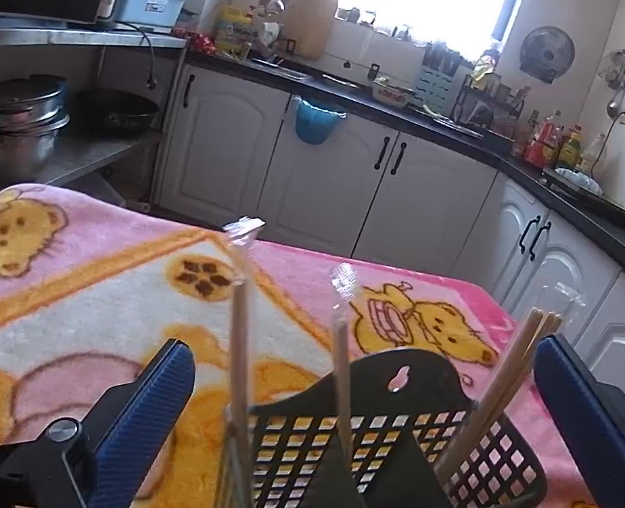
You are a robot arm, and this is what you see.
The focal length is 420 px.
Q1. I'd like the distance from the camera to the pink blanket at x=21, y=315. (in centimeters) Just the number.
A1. 32

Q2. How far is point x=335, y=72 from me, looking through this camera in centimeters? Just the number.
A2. 187

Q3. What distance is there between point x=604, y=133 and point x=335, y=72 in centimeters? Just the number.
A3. 133

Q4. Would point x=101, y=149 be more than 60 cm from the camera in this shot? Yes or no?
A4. Yes

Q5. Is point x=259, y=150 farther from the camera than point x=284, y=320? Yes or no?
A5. Yes

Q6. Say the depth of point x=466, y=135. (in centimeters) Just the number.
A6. 154

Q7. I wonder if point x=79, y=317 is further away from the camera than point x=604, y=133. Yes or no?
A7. No

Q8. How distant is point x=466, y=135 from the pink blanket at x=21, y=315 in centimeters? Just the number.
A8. 159

